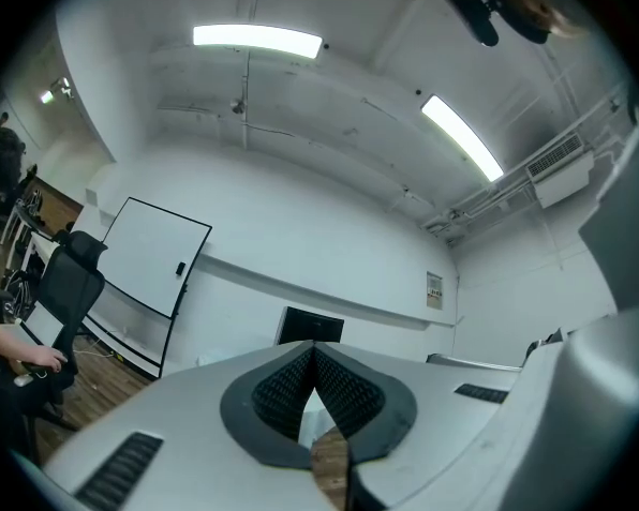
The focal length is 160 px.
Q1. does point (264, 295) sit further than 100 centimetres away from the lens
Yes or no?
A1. Yes

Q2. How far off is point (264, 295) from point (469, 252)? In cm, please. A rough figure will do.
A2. 342 centimetres

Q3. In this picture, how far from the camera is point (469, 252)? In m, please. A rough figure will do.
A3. 2.35 metres

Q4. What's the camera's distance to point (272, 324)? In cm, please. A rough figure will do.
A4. 150 centimetres

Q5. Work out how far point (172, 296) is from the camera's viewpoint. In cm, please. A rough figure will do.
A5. 104 centimetres

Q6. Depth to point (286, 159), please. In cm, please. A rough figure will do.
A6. 202 centimetres

